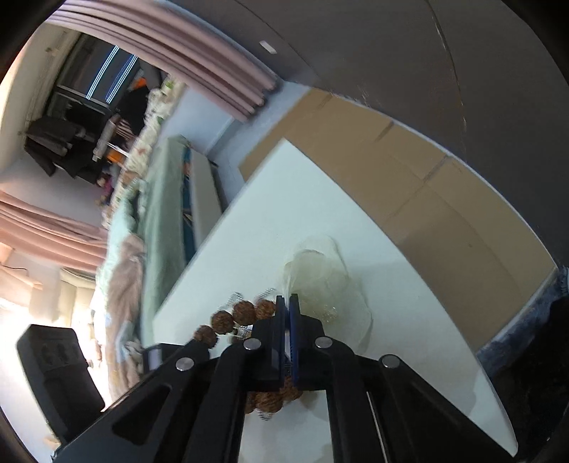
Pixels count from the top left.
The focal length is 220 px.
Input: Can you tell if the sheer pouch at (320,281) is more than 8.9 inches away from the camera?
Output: No.
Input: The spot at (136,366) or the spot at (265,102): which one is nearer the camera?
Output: The spot at (136,366).
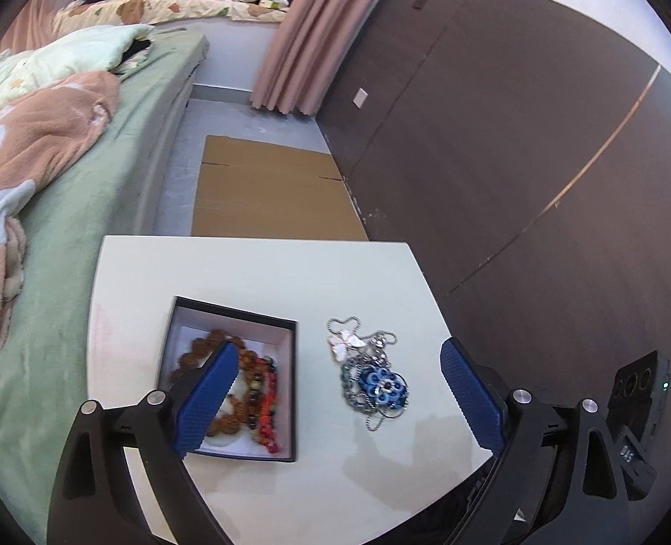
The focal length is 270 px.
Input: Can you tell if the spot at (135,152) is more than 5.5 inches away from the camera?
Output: Yes.
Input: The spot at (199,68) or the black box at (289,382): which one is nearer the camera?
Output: The black box at (289,382).
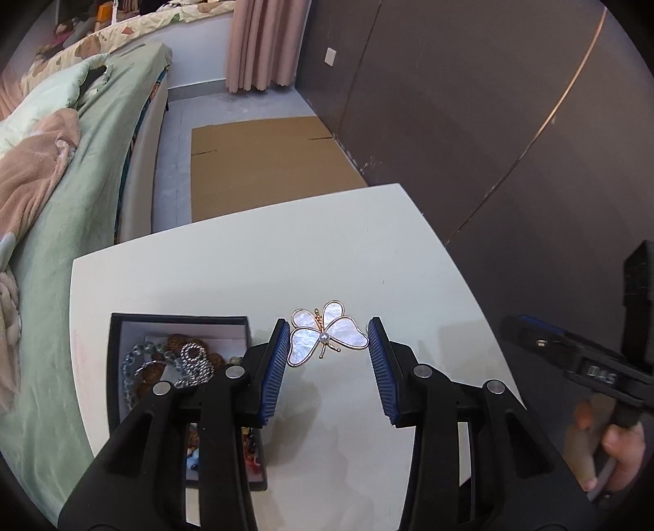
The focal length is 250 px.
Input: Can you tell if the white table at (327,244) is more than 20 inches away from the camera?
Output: No.
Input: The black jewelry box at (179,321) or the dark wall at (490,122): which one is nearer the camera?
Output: The black jewelry box.
